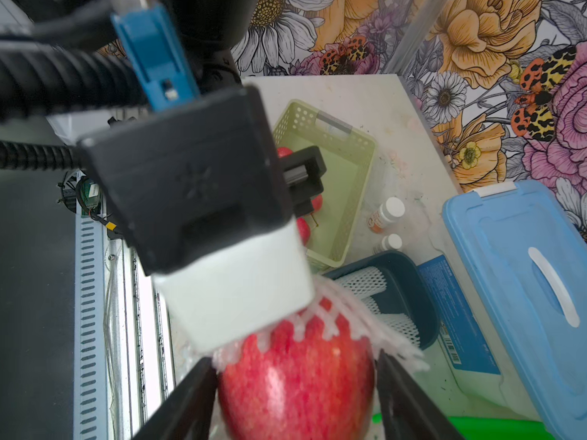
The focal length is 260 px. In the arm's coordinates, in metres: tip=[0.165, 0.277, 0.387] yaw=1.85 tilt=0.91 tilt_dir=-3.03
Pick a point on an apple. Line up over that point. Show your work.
Apple: at (298, 390)
Where the gripper would land: (299, 367)
Error right in the image: about -0.005 m
Error up in the image: about -0.005 m
Image right, in the arm's axes = (cos(yaw), sin(yaw)) = (cos(1.85), sin(1.85)) = (-0.276, 0.961)
Image up, in the arm's axes = (-sin(yaw), cos(yaw)) = (-0.961, -0.276)
Move = error right * image right + error up * image up = -0.005 * (-0.276, 0.961) + (-0.005) * (-0.961, -0.276) = (0.006, -0.003) m
Target = tip + move = (0.165, 0.277) + (0.006, -0.003) = (0.171, 0.274) m
Distance to move = sqrt(0.006^2 + (-0.003)^2) = 0.007 m
Lined up before the move (within 0.02 m)? 0.007 < 0.02, so yes
